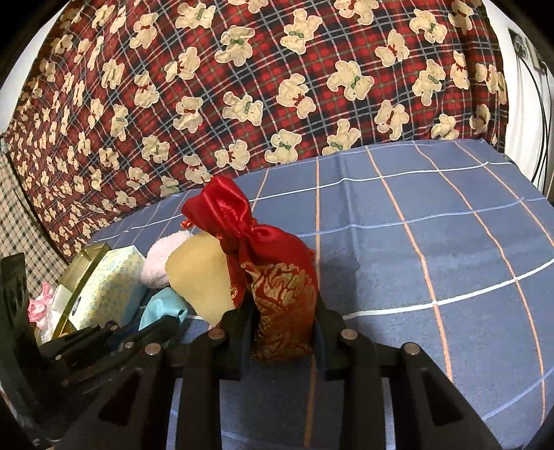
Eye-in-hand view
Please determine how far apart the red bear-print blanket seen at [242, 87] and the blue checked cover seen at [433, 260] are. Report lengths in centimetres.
35.2 cm

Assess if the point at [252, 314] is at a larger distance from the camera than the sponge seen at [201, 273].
Nope.

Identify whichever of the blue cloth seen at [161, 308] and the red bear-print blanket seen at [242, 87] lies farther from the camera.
That's the red bear-print blanket.

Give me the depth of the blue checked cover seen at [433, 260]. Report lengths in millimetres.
The depth is 139 mm.

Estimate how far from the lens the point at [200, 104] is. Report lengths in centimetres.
Looks like 29.5 cm.

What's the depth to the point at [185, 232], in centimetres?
Approximately 24.1 cm.

